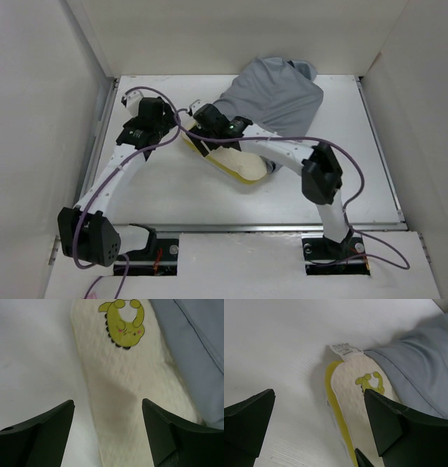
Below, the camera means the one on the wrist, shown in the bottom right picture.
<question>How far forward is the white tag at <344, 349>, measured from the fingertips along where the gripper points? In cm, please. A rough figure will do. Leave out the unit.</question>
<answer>15</answer>
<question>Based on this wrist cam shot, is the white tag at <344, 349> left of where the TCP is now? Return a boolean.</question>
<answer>false</answer>
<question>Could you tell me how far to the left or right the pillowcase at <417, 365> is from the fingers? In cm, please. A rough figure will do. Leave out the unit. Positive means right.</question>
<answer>21</answer>
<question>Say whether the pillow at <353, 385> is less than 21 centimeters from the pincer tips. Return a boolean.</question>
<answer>true</answer>
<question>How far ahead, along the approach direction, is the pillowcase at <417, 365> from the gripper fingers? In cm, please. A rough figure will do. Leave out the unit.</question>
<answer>13</answer>
